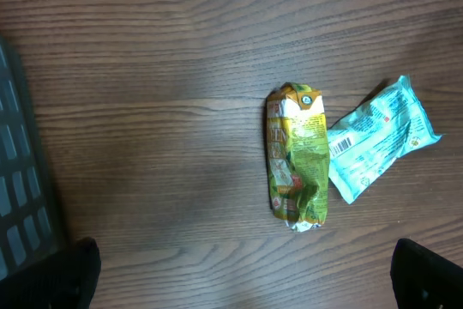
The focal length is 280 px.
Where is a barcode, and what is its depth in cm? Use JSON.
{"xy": [344, 145], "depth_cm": 29.4}
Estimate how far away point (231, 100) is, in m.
0.295
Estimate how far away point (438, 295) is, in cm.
6.8
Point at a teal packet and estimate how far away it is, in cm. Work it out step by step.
Location: (386, 130)
Edges: (355, 109), (393, 162)
Span in the image = √((393 − 355)² + (162 − 109)²) = 65 px
True span ≈ 7.0 cm
Depth = focal length × true span / span in the image = 280 × 7.0 / 65 = 30.2 cm
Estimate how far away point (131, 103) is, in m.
0.283
